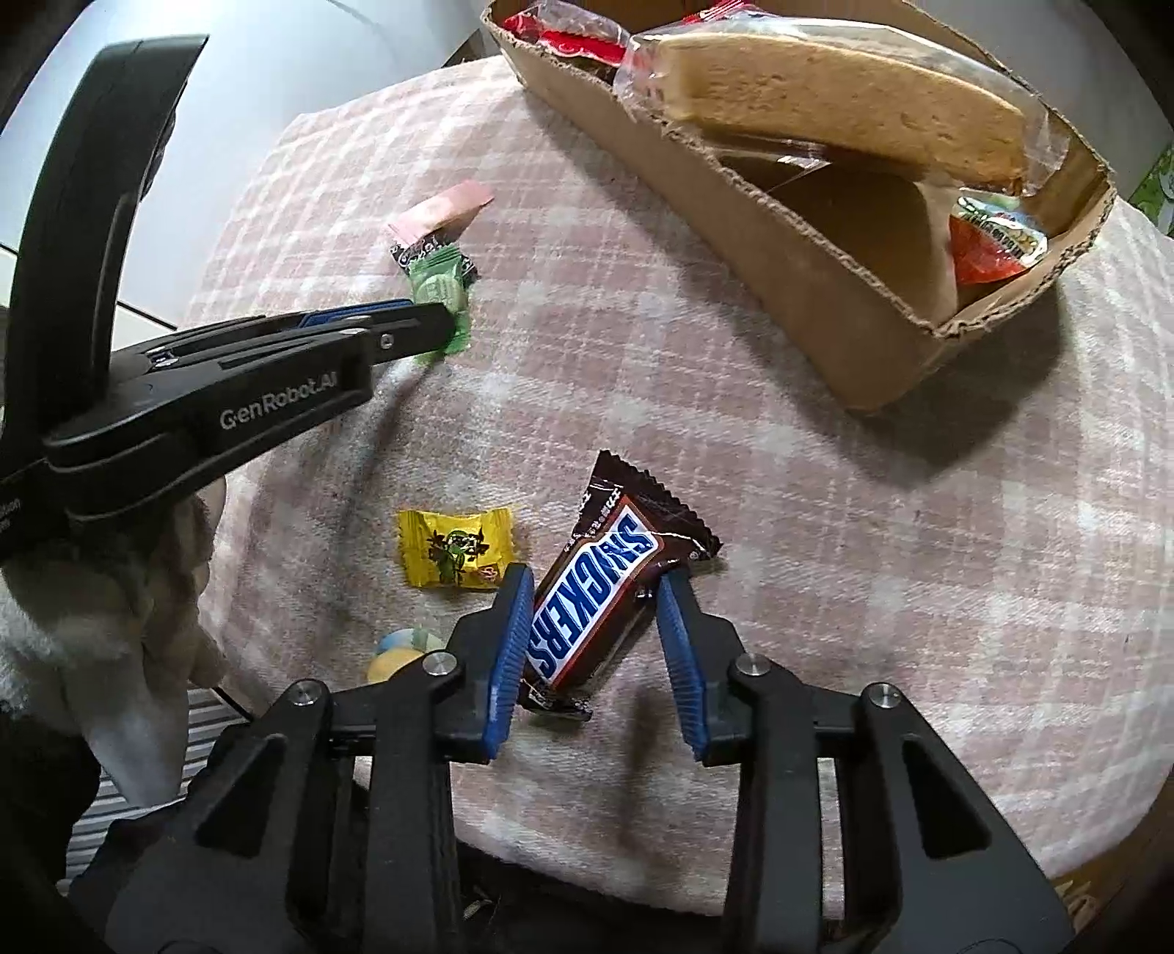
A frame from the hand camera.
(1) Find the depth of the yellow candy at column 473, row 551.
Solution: Roughly 14 cm.
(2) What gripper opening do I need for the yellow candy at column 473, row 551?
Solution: My estimate is 2 cm.
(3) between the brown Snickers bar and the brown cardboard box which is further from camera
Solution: The brown Snickers bar.
